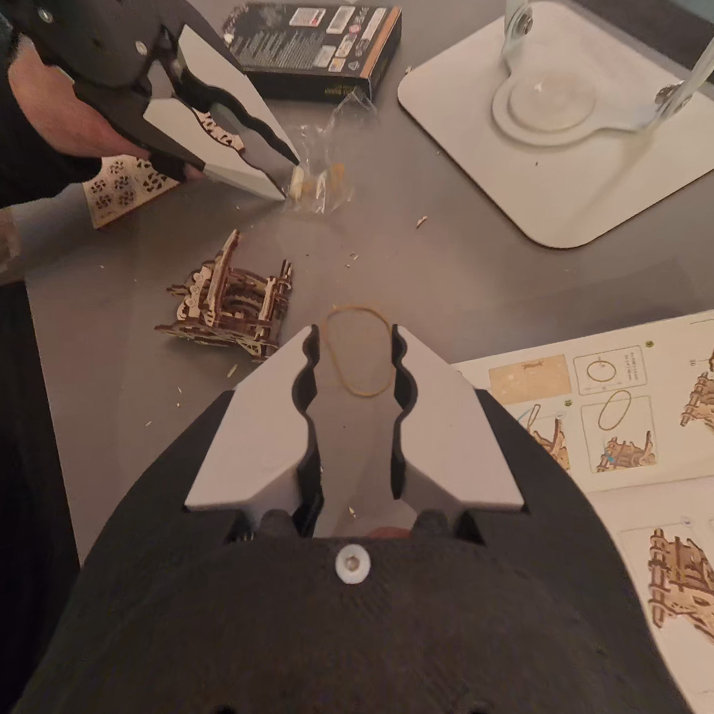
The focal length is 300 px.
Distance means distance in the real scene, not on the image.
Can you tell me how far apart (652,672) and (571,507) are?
0.024 metres

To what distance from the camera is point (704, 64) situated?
170mm

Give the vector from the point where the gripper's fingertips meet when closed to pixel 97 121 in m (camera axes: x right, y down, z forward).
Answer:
(-0.184, -0.151, 0.059)

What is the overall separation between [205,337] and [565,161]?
30.0 centimetres

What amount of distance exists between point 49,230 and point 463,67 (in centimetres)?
43.0

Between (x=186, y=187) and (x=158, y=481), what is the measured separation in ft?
1.042

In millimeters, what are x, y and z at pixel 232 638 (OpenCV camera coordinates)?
(-17, 39, 42)

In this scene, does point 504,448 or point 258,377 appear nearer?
point 504,448

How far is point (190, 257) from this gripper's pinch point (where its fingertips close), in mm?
200

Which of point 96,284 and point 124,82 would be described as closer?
point 124,82

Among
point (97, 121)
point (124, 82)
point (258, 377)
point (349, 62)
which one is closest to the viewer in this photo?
point (258, 377)

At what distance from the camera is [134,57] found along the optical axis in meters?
0.185

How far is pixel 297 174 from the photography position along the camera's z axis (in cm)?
27.1

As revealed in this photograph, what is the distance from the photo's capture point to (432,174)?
248mm

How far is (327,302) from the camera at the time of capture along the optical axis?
232 mm

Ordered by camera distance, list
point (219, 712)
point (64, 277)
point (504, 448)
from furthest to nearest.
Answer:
point (64, 277) → point (504, 448) → point (219, 712)

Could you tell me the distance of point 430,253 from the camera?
22.8cm

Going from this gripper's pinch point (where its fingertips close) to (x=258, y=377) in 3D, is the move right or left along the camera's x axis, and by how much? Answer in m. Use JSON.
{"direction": "left", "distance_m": 0.032}

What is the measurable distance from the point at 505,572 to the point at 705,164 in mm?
316

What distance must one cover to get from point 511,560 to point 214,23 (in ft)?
1.851

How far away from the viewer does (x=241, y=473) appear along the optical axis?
2.66 inches

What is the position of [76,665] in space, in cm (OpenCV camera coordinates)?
(-3.9, 4.3, 4.2)

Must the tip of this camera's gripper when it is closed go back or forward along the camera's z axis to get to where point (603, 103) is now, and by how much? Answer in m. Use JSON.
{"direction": "forward", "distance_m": 0.076}

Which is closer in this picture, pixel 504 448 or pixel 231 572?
pixel 231 572

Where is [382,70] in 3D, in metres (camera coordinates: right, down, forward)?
(0.023, -0.263, 0.275)

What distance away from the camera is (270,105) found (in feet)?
0.990

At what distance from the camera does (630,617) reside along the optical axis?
47 millimetres
